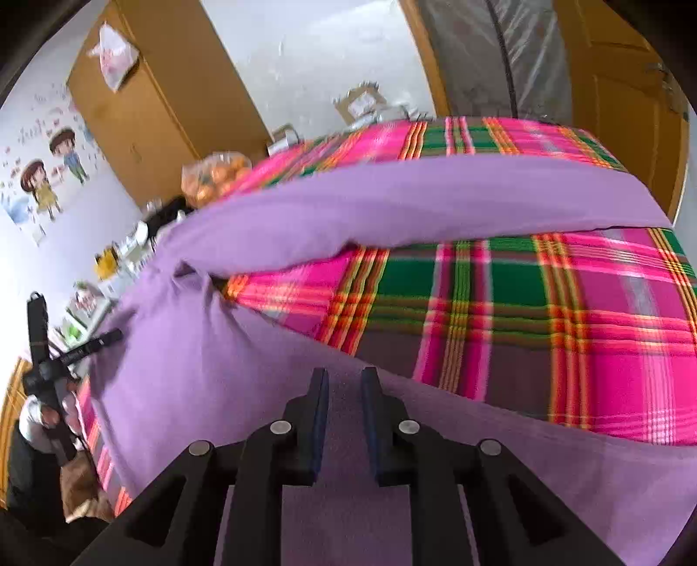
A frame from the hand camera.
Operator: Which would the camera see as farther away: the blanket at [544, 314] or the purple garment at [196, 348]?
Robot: the purple garment
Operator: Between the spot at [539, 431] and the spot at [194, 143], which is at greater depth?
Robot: the spot at [194, 143]
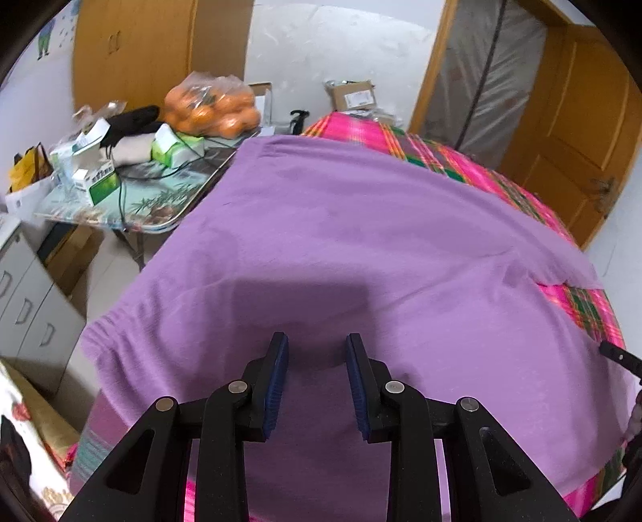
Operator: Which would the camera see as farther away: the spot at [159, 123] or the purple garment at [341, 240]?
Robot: the spot at [159, 123]
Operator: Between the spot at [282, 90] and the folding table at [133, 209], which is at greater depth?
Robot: the spot at [282, 90]
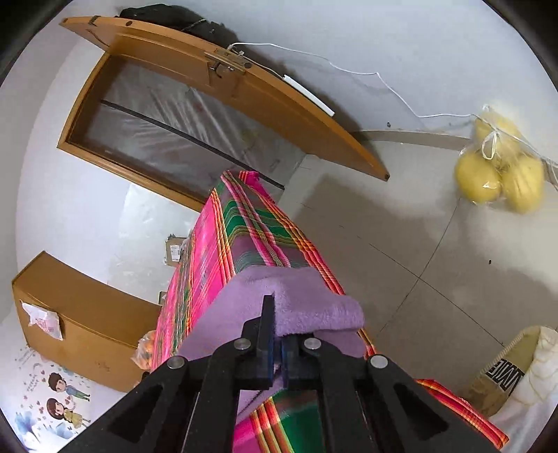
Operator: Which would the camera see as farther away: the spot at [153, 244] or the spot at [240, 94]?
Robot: the spot at [153, 244]
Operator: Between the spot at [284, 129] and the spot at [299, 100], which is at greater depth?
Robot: the spot at [284, 129]
